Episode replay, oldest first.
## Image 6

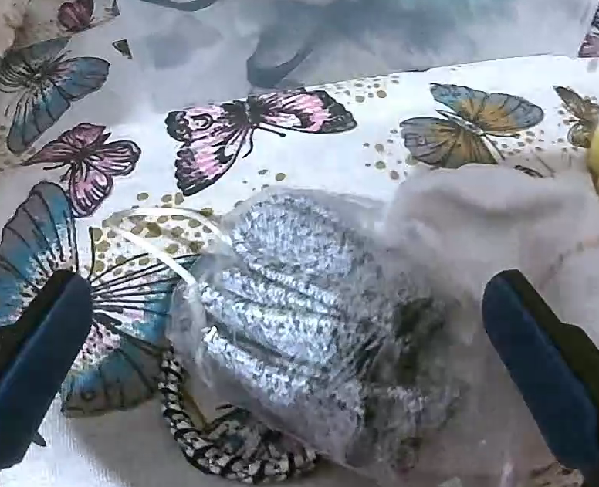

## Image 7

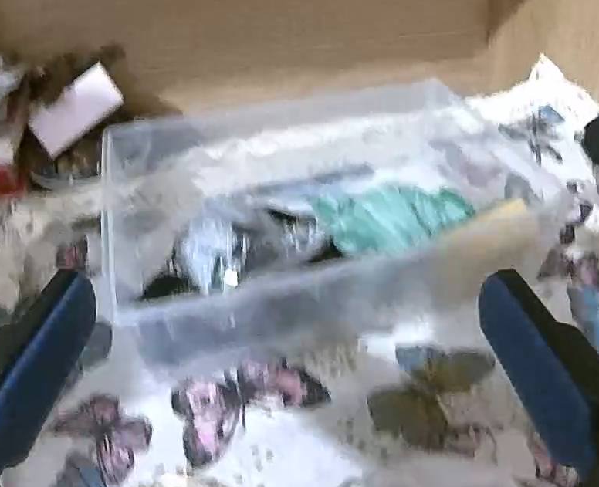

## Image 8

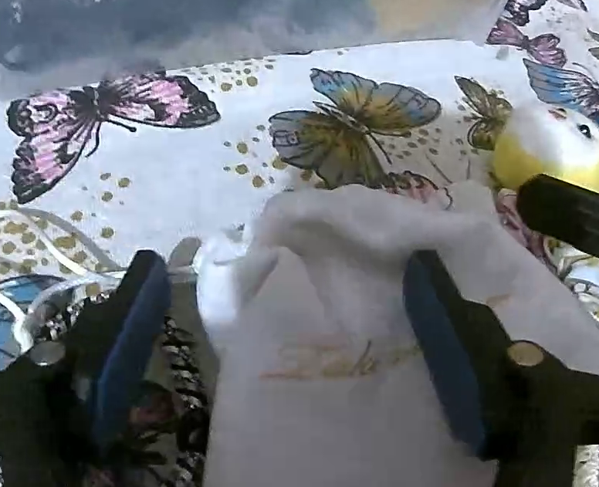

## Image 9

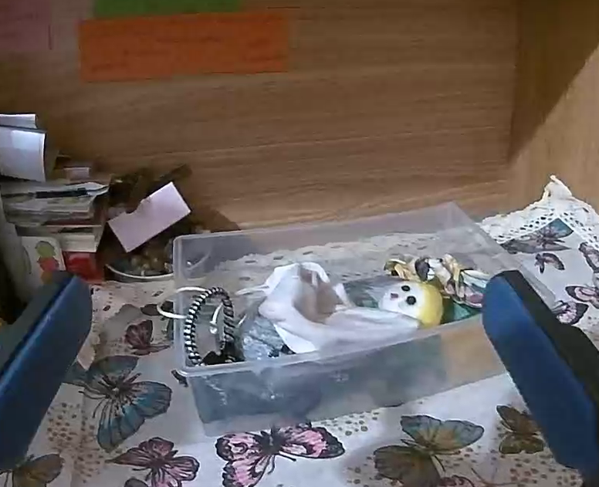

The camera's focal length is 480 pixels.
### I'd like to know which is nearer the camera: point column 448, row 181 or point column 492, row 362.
point column 492, row 362

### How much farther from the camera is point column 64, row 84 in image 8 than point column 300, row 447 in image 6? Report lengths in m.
0.042m

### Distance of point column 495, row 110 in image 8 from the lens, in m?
~0.200m

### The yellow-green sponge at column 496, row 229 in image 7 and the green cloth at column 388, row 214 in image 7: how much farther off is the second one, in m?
~0.059m

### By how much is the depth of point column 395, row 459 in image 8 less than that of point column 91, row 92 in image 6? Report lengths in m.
0.108m

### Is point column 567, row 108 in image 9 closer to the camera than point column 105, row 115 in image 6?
no

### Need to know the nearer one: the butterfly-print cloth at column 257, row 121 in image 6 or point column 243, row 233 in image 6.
point column 243, row 233 in image 6

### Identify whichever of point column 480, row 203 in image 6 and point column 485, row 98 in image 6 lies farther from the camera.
point column 485, row 98 in image 6

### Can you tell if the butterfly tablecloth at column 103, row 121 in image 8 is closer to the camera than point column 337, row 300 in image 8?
no

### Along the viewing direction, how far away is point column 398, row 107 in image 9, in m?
~0.522m

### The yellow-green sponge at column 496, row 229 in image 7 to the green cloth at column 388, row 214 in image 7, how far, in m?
~0.077m

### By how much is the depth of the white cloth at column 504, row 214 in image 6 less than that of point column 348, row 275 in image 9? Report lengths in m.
0.341m

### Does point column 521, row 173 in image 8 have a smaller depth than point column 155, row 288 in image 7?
yes

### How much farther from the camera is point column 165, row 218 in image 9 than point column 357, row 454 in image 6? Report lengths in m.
0.321m

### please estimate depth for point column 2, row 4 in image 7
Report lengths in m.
~0.293m

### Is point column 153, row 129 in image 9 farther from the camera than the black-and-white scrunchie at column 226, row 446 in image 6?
yes

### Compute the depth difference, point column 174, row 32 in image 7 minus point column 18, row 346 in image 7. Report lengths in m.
~0.294m

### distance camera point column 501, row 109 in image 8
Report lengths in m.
~0.203m

